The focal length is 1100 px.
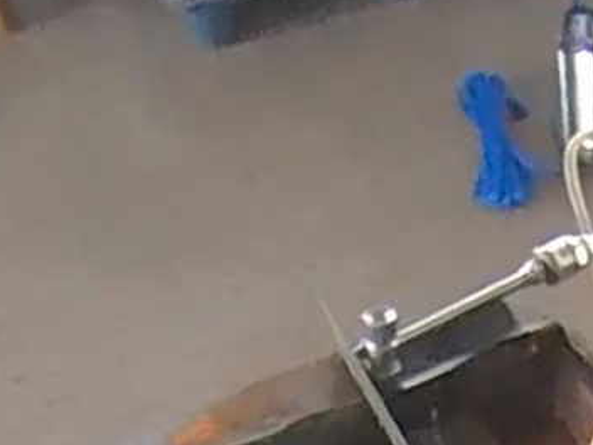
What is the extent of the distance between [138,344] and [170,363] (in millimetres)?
71

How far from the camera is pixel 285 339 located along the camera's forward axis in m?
1.72

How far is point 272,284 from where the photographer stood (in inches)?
69.06

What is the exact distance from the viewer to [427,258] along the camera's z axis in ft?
5.75

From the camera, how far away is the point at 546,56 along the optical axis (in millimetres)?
2232

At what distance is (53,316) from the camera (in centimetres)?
178.4

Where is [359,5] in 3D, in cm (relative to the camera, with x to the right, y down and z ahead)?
(12.5, -41.2, 214.3)

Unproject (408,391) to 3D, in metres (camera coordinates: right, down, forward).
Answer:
(0.056, 0.085, 0.549)

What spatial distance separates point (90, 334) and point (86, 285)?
0.10 metres

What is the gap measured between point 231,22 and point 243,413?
1600mm

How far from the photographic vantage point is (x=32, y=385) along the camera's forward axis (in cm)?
170.2

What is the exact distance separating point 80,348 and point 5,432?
0.650 ft

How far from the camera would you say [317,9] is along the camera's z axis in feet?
7.00

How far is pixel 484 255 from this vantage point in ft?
5.84

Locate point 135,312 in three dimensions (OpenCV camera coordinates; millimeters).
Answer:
(-252, 146, 1813)

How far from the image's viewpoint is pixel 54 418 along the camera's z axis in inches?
64.59
